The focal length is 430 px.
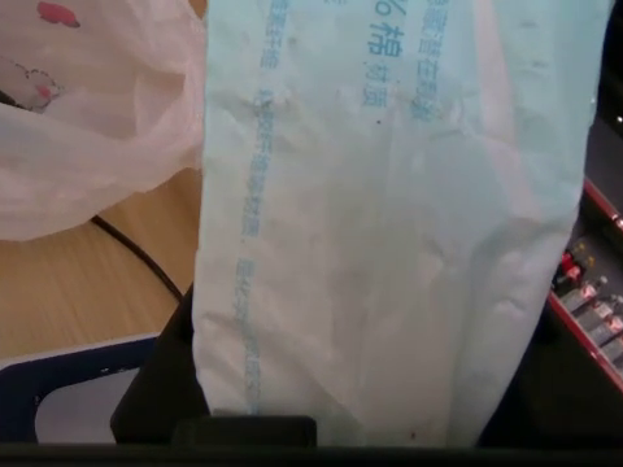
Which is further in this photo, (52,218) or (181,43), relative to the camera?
(181,43)

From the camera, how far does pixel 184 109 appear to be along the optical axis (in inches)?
11.78

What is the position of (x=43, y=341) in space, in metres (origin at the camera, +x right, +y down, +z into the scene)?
(-0.134, 0.054, 0.216)

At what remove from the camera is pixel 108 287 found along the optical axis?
27.9 cm

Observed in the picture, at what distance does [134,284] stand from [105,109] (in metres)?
0.14

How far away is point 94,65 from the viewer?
352 mm

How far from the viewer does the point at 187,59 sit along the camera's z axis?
313mm

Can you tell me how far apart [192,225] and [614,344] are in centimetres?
183.4

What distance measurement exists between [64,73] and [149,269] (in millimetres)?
180

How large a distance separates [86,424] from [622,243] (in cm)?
219.7

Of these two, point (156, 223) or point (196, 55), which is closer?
point (196, 55)

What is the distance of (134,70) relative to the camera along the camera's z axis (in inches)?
13.67

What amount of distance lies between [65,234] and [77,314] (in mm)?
63

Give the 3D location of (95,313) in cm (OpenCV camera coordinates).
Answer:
(-12.8, 4.7, 25.6)

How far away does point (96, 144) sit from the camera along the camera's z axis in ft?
0.68

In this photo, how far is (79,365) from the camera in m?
0.15

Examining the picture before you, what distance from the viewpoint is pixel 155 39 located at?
31.6 centimetres

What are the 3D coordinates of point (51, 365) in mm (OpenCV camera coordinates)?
(-84, 43, 140)

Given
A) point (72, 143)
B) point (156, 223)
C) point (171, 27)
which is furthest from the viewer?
point (156, 223)

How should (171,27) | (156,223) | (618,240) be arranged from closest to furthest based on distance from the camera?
(171,27), (156,223), (618,240)

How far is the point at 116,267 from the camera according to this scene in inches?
11.70

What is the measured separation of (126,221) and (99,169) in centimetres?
14.5
